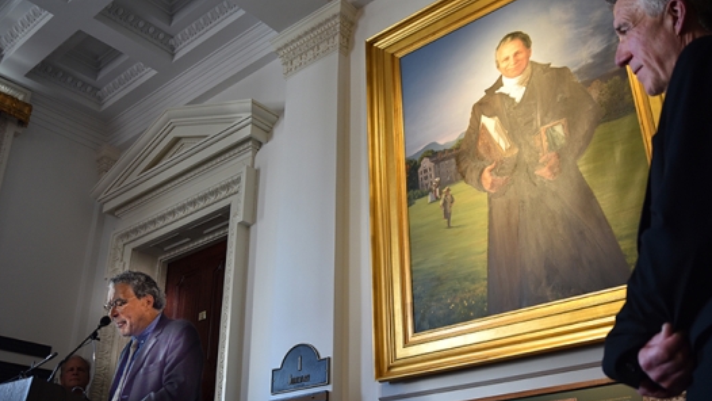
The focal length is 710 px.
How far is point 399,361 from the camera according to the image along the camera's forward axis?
13.3 ft

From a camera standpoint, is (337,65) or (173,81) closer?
(337,65)

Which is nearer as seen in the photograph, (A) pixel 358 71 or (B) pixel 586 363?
(B) pixel 586 363

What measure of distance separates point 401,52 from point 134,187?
315 centimetres

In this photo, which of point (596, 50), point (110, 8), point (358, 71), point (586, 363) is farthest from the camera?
point (110, 8)

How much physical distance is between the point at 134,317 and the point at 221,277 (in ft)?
3.93

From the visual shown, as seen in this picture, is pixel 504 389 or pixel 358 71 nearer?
pixel 504 389

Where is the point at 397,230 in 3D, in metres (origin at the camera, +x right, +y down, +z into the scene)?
(0.26, 0.19, 4.45)

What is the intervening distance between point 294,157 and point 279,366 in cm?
156

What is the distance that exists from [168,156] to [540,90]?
3.83 metres

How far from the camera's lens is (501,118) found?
4.27 m

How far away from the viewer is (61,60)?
7354 millimetres

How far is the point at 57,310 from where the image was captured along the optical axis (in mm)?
6842

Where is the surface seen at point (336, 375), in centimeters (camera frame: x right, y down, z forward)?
(-12, 107, 434)

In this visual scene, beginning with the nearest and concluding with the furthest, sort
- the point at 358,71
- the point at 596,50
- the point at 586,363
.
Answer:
the point at 586,363 → the point at 596,50 → the point at 358,71

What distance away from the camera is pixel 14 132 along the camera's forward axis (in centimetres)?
710

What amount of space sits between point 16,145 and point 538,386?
5.82 m

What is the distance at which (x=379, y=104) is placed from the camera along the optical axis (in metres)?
4.99

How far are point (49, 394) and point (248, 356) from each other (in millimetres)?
1839

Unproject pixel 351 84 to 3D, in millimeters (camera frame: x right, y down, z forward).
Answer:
(-36, -877, 5399)

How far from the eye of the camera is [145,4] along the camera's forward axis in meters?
6.65

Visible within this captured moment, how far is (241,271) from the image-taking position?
547cm

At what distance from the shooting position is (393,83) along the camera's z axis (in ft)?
16.4
